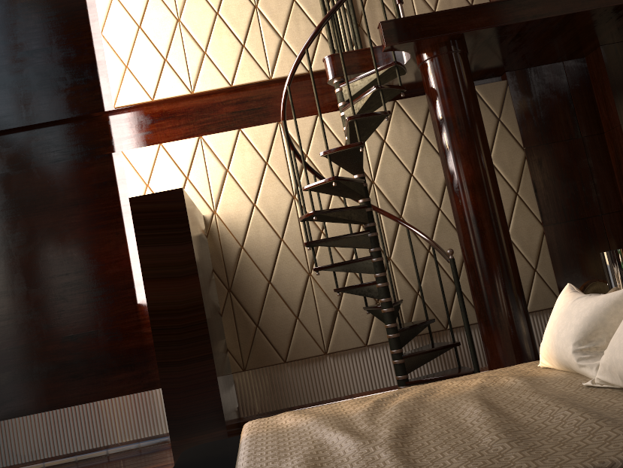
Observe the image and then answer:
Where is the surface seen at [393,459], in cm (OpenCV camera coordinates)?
(20, 56, 169)

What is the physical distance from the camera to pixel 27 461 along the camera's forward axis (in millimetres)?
4671

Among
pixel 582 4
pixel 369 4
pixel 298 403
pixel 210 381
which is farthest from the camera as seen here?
pixel 369 4

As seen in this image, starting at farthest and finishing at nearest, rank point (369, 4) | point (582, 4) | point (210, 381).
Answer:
point (369, 4)
point (582, 4)
point (210, 381)

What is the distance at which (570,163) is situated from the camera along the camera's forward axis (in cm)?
513

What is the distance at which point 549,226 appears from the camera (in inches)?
200

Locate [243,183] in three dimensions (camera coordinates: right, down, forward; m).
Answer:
(-0.51, -0.38, 4.96)

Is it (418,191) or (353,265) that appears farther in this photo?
(418,191)

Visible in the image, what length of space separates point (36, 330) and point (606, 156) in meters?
4.46

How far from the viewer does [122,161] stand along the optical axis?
16.2 ft

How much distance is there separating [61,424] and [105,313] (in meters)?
0.83

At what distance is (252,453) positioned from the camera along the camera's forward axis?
212cm

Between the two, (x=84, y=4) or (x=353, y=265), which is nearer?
(x=353, y=265)

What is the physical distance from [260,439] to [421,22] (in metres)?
2.80

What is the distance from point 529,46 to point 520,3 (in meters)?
0.57

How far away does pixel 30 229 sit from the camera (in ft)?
15.9

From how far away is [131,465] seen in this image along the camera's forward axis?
165 inches

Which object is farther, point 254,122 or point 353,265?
point 254,122

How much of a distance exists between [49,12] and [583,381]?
4590mm

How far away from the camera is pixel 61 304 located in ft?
15.8

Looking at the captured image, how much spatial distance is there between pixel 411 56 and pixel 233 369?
2496 mm

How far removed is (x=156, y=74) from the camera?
16.4 ft

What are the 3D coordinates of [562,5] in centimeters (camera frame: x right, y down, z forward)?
(155, -141, 415)
